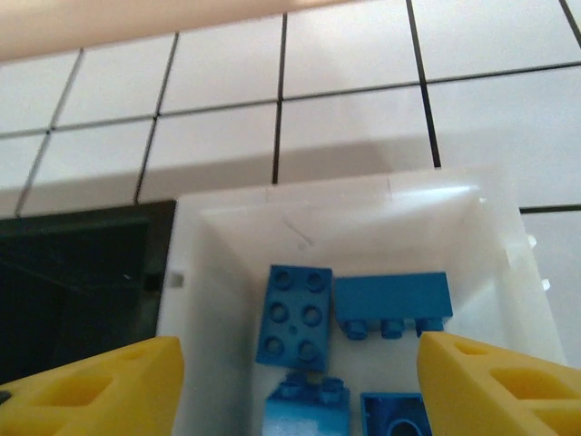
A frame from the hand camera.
(1) The white rectangular tray at (227, 245) — depth in cm?
Solution: 15.4 centimetres
(2) The surface at (546, 66) — depth in cm?
Solution: 23.0 centimetres
(3) The surface at (490, 153) — depth in cm?
Solution: 21.0 centimetres
(4) The surface at (119, 37) — depth in cm?
Solution: 33.9 centimetres
(5) The surface at (556, 210) — depth in cm?
Solution: 18.8 centimetres
(6) The surface at (19, 93) — depth in cm?
Solution: 33.4 centimetres
(7) Estimate how far from the lens the surface at (108, 145) is. I need it in cm.
Solution: 27.8 centimetres
(8) Measure how far the surface at (490, 153) and the surface at (19, 93) are from each other. I need it in cm.
Solution: 40.1 centimetres
